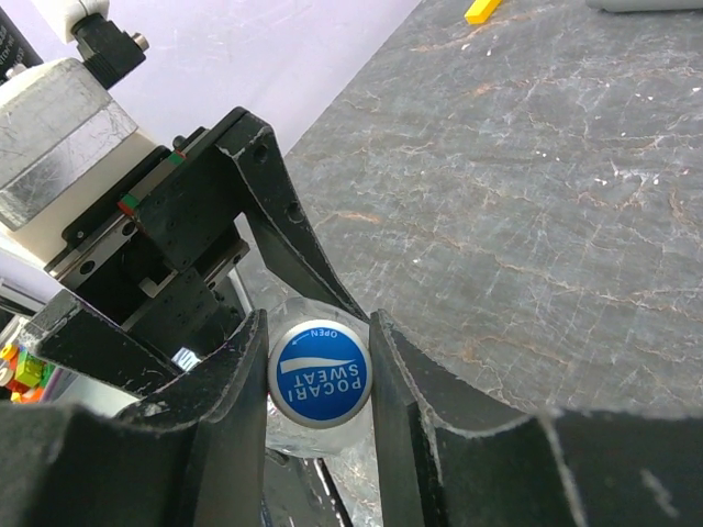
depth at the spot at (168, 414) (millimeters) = 69
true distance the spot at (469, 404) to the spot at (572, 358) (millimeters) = 239
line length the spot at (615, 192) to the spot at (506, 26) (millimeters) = 277
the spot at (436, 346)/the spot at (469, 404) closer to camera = spot at (469, 404)
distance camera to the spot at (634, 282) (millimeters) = 287
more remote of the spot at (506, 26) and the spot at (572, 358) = spot at (506, 26)
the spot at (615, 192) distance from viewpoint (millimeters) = 326
